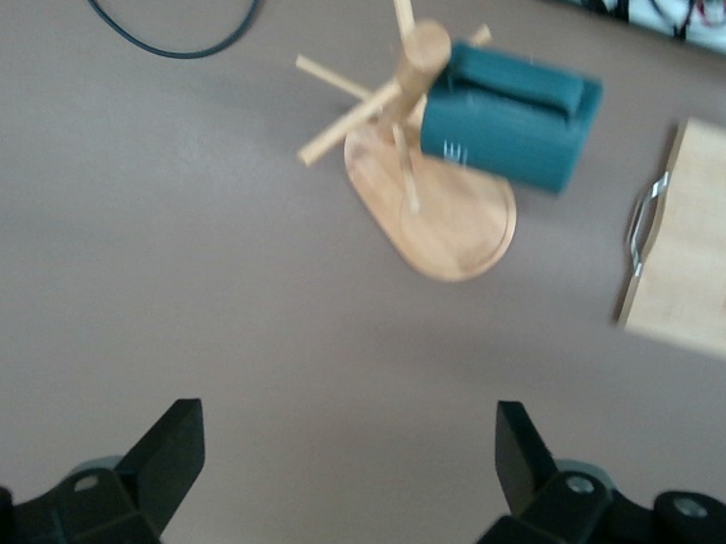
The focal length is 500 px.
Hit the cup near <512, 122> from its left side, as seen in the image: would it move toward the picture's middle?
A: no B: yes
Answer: A
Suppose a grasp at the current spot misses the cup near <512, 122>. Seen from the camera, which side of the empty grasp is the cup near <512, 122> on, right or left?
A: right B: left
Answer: A
